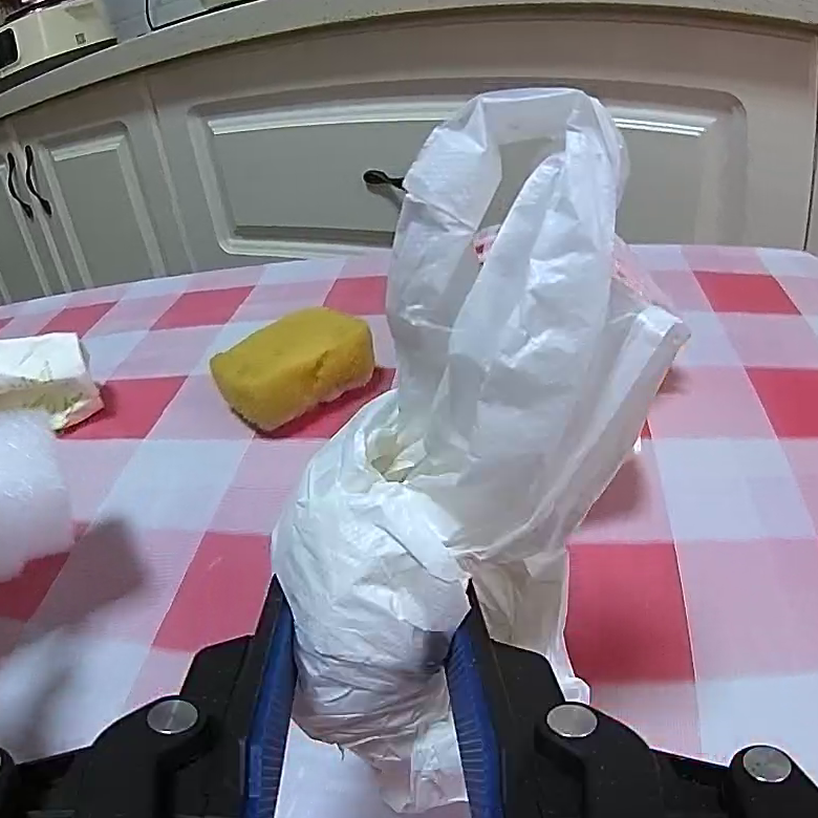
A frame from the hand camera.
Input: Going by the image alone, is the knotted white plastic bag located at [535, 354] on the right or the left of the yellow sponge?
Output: right
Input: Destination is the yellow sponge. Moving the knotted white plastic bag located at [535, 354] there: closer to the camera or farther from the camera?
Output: farther
